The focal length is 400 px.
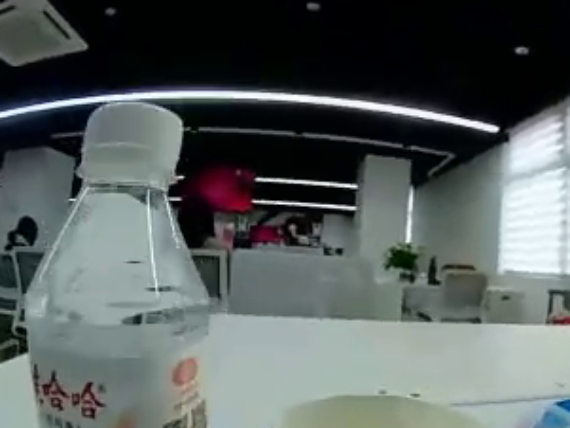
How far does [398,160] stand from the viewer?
17.132 ft

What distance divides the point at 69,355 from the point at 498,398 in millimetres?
426

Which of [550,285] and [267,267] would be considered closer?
[267,267]

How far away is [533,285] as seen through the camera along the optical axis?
10.565ft

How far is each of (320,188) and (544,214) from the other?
3071 millimetres

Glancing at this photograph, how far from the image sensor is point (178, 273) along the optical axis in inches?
4.57

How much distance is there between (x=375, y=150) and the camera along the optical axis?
529.0 centimetres

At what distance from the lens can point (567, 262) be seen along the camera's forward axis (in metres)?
2.792

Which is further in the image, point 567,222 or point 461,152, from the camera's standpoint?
point 461,152

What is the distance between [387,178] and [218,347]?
4845 mm

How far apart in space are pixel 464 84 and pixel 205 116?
2.937 metres

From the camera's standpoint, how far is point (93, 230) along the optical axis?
0.107 meters

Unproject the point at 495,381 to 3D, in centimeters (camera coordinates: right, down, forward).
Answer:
(26.1, 21.1, 42.3)

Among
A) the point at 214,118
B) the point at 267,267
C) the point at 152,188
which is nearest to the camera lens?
the point at 152,188

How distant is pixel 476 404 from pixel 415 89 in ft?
13.411

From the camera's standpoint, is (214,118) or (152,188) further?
(214,118)

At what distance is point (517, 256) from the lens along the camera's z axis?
11.840 feet

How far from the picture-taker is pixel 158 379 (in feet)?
0.314

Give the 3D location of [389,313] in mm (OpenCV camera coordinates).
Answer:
(725, 699, 2684)

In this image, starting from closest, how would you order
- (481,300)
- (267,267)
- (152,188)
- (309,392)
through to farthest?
(152,188) → (309,392) → (267,267) → (481,300)

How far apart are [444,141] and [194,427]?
5.297 m

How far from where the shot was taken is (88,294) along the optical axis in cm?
9.7

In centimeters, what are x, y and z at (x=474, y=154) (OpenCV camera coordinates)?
(248.4, -88.0, 495.0)
